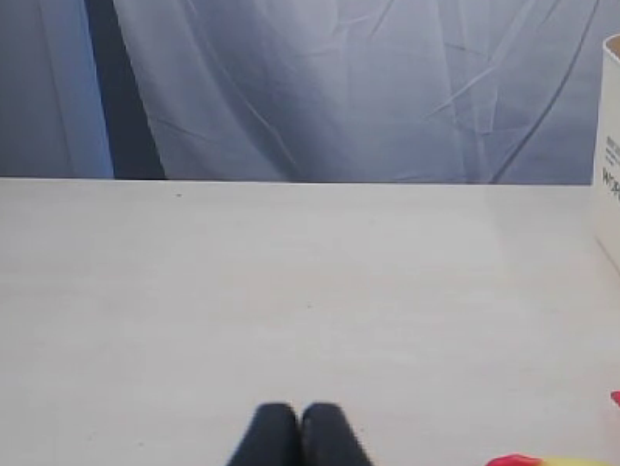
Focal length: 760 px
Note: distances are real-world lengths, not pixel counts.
Please compute the straight-line distance between the spot at x=66, y=362 and the spot at x=184, y=263. Use a full sentence.
The 3D distance between the spot at x=66, y=362 and the spot at x=184, y=263 comes to 13.4 cm.
Tell me the distance from the viewpoint to the spot at x=184, y=263. Use a full sentence.
Seen from the camera, the spot at x=184, y=263 lies at a depth of 57.4 cm.
Under 26 cm from the camera, the spot at x=350, y=243? Write 1 for yes and 0 for no.
0
